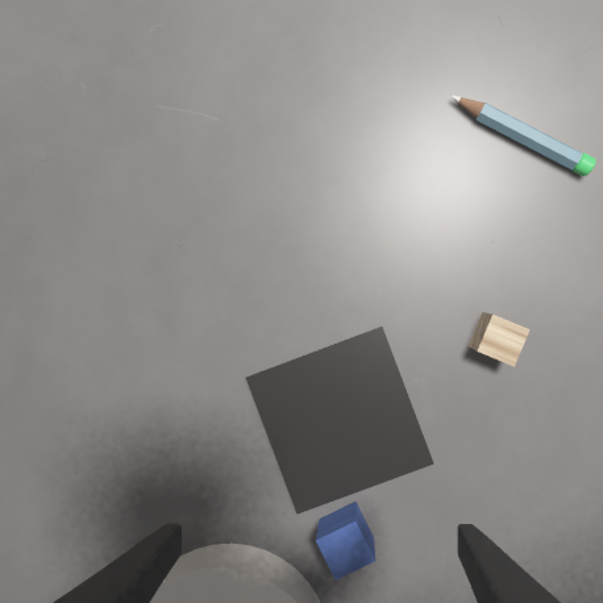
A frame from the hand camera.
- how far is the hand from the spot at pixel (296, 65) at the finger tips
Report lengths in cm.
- Distance is 23.9 centimetres.
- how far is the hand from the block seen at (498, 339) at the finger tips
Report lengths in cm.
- Distance is 14.4 centimetres.
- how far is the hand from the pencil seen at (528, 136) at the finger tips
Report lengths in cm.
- Distance is 22.2 centimetres.
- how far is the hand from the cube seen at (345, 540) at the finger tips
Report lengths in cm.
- Distance is 11.7 centimetres.
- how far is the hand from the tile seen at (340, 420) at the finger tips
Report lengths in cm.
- Distance is 12.4 centimetres.
